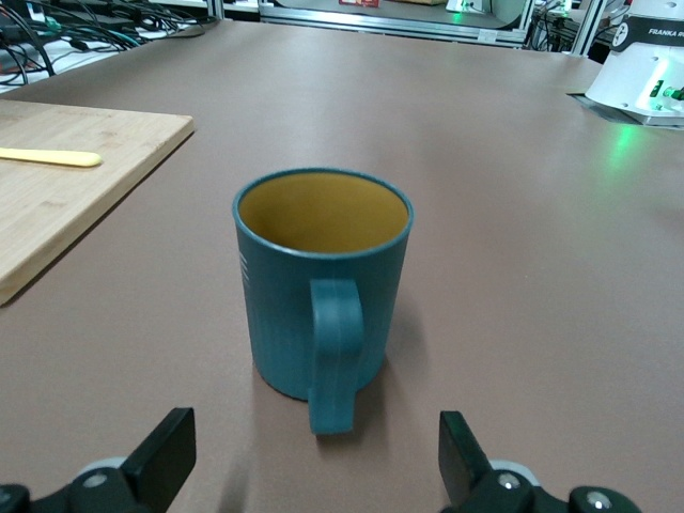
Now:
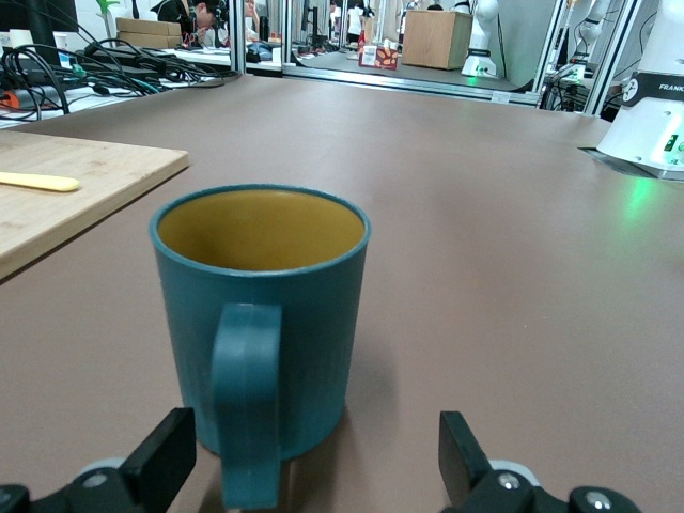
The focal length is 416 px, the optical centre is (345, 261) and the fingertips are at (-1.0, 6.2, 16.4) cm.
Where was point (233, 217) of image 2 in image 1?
[289, 199]
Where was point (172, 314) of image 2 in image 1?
[255, 290]
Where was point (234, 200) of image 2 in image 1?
[290, 183]
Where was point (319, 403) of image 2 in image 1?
[373, 351]
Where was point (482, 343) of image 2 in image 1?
[489, 293]
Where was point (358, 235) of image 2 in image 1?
[404, 216]
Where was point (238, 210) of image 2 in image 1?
[291, 192]
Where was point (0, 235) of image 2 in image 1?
[48, 215]
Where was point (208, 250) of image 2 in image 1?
[270, 229]
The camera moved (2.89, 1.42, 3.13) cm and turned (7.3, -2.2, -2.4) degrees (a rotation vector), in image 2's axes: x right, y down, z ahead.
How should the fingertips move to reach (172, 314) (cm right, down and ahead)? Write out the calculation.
Match in image 1: (255, 290)
Lens distortion: small
With the camera's turn undone = (255, 290) rotated by (-7.3, 2.2, 2.4) degrees = (268, 340)
Disparity in x = 268 − 172 = 96 px
Pixels from centre = 268 − 345 = -77 px
Depth = (focal length × move right − pixels from centre × move ahead) ÷ disparity = (416 × 2.89 − (-77) × 3.13) ÷ 96 = (1202.24 − (-241.01)) ÷ 96 = 1443.25 ÷ 96 = 15.0 cm
Right of the camera = (x − centre x) × depth ÷ focal length = (172 − 345) × 15.0 ÷ 416 = -6.2 cm
Down from the camera = (y − centre y) × depth ÷ focal length = (314 − 261) × 15.0 ÷ 416 = 1.9 cm
From the fingertips = (right, down, depth) − fingertips = (-6.2, 1.9, 15.0) − (-1.0, 6.2, 16.4) = (-5.2, -4.3, -1.4) cm
Would the fingertips close on that exact spot? no
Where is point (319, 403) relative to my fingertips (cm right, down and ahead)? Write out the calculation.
Match in image 1: (373, 351)
Lens distortion: small
With the camera's turn undone = (373, 351) rotated by (-7.3, 2.2, 2.4) degrees = (385, 410)
Disparity in x = 385 − 319 = 66 px
Pixels from centre = 385 − 345 = 40 px
Depth = (focal length × move right − pixels from centre × move ahead) ÷ disparity = (416 × 2.89 − 40 × 3.13) ÷ 66 = (1202.24 − 125.2) ÷ 66 = 1077.04 ÷ 66 = 16.3 cm
Right of the camera = (x − centre x) × depth ÷ focal length = (319 − 345) × 16.3 ÷ 416 = -1.0 cm
Down from the camera = (y − centre y) × depth ÷ focal length = (403 − 261) × 16.3 ÷ 416 = 5.6 cm
From the fingertips = (right, down, depth) − fingertips = (-1.0, 5.6, 16.3) − (-1.0, 6.2, 16.4) = (0.0, -0.6, -0.1) cm
Would the fingertips close on that exact spot? yes
